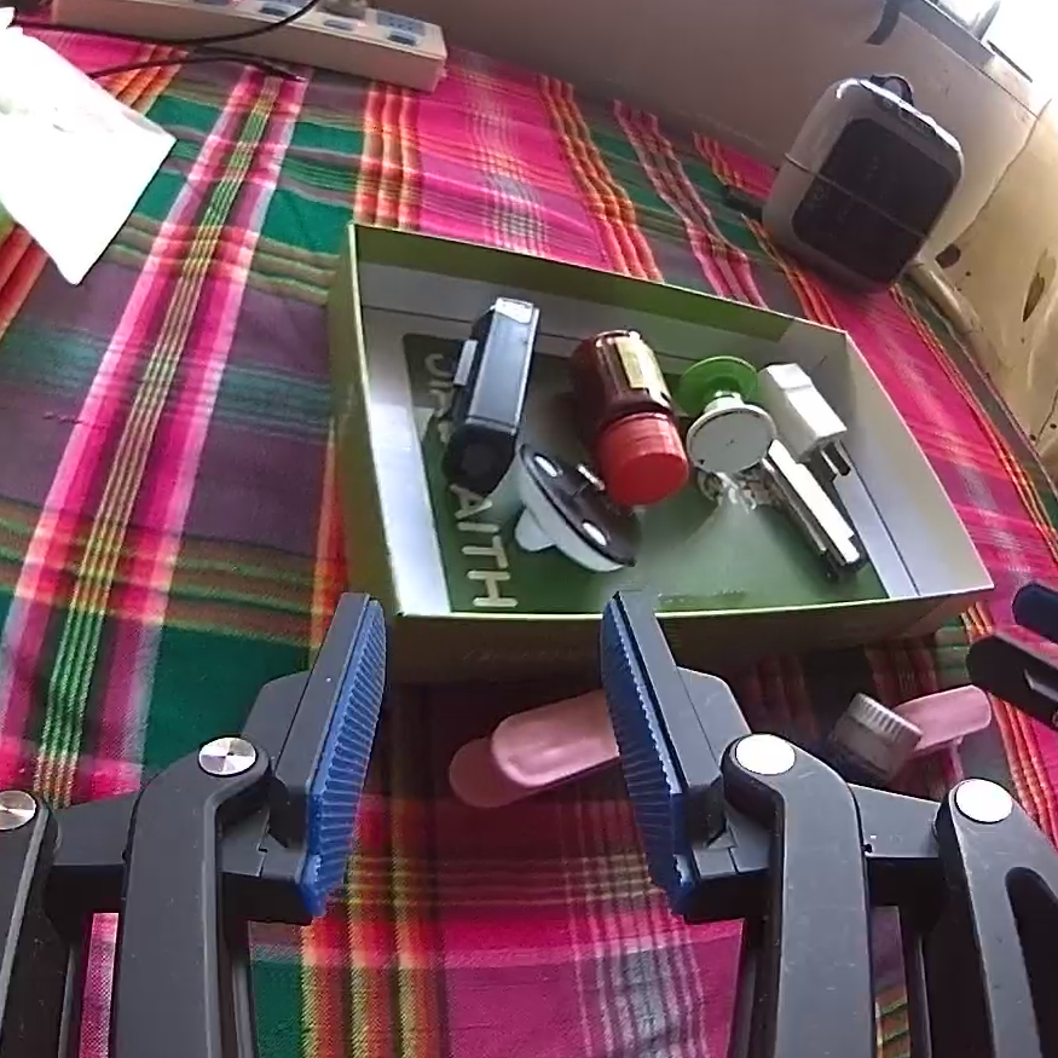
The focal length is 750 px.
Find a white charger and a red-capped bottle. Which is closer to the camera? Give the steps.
White charger: pixel (804, 411), depth ≈ 29.3 cm
Red-capped bottle: pixel (629, 411), depth ≈ 23.7 cm
Compare the depths: 23.7 < 29.3
Closer to the camera: red-capped bottle
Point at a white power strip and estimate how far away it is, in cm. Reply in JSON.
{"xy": [248, 12], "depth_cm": 38.4}
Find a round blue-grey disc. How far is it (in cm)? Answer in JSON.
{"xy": [568, 514], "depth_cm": 20.0}
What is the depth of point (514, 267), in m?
0.269
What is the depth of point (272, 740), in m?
0.083
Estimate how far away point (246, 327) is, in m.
0.242
